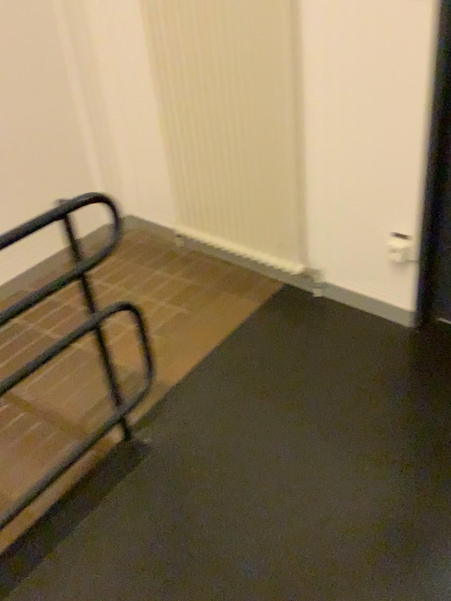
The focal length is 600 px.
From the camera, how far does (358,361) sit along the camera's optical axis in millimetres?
2296

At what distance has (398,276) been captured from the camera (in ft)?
7.75

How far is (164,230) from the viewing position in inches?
130

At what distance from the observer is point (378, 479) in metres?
1.84

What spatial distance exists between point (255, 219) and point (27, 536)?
1.52 meters

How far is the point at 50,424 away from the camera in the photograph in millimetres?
2367

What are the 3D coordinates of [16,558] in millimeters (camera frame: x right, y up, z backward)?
(-598, -738, -1756)

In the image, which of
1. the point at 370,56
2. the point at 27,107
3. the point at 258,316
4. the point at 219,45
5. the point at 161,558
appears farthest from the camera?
the point at 27,107

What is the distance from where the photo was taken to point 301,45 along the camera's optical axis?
2133 mm

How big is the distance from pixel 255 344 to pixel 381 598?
3.67 ft

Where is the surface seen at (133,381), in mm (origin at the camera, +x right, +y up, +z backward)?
(-353, -311, -2327)

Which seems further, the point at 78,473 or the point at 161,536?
the point at 78,473

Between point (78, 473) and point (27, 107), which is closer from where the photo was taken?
point (78, 473)

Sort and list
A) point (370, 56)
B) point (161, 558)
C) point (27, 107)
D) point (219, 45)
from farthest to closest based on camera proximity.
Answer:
point (27, 107)
point (219, 45)
point (370, 56)
point (161, 558)

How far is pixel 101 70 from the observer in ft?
9.63

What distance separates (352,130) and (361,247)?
479 millimetres

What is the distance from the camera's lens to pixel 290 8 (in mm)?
2086

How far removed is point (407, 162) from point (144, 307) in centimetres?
130

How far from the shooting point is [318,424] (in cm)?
205

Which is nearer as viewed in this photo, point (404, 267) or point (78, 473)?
point (78, 473)

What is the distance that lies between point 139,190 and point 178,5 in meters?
1.14

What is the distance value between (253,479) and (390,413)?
53cm

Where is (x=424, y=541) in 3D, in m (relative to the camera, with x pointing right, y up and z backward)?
(0.54, -0.66, -1.65)
